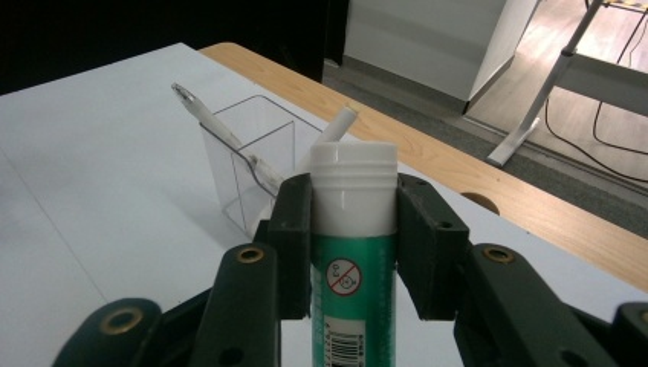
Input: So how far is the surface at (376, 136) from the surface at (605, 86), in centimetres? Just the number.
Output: 131.0
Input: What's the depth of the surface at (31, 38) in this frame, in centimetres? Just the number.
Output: 83.4
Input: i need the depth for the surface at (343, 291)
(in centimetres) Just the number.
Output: 8.8
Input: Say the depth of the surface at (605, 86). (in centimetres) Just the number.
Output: 124.6
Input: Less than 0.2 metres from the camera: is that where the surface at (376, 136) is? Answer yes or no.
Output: no
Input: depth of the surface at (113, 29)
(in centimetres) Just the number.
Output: 97.5
